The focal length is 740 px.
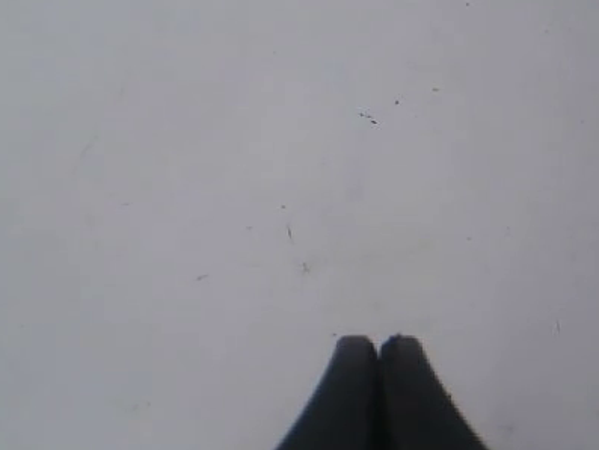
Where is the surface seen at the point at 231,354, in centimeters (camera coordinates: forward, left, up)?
(23.5, 2.1, -4.0)

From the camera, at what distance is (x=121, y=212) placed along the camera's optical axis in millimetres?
268

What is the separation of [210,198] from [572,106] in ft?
0.51

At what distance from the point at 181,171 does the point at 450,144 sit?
10.4cm

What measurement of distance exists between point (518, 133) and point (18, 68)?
0.670 ft

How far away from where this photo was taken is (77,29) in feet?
1.08

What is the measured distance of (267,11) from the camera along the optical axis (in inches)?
13.31

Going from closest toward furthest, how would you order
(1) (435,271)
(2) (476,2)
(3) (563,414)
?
(3) (563,414), (1) (435,271), (2) (476,2)

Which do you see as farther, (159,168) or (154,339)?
(159,168)

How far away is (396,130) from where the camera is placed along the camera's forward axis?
292 millimetres

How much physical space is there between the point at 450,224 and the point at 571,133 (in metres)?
0.07

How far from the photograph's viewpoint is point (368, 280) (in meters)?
0.25

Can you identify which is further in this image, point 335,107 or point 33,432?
point 335,107

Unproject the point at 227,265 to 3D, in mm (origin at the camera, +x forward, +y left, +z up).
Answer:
(254, 24, -13)

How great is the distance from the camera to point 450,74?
0.31 meters

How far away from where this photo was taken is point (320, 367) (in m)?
0.23

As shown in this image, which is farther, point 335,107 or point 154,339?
point 335,107

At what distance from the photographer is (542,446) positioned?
0.21m

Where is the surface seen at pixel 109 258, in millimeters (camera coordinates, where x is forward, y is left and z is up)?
(256, 63, -11)

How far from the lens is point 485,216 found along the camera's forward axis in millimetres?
266

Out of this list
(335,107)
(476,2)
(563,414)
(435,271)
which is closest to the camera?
(563,414)

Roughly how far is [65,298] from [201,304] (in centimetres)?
4.3

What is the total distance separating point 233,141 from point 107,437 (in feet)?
0.39
